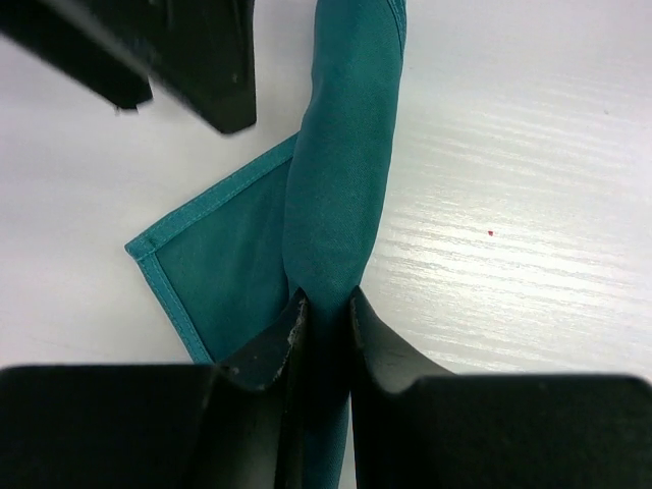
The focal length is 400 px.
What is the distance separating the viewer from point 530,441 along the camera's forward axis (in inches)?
1.22

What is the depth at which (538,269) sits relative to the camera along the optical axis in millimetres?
157

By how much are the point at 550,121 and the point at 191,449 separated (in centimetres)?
18.2

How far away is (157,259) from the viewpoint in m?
0.166

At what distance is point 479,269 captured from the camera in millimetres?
158

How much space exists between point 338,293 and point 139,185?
10.5cm

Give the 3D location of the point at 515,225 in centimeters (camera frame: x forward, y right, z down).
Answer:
(16.0, 7.4, -0.8)

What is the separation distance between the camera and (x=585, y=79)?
0.551ft

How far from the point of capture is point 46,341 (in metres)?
0.164

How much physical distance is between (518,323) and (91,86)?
0.171m

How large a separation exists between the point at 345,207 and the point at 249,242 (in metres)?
0.050

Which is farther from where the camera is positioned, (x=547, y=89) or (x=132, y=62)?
(x=547, y=89)

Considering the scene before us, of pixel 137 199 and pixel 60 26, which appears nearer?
pixel 60 26

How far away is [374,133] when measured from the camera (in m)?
0.144

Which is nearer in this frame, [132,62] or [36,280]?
[132,62]

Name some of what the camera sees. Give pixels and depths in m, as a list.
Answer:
- roll (341, 153): 0.137 m

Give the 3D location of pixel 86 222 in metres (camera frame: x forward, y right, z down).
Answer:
(0.171, -0.106, -0.010)

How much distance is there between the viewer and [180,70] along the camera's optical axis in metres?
0.088
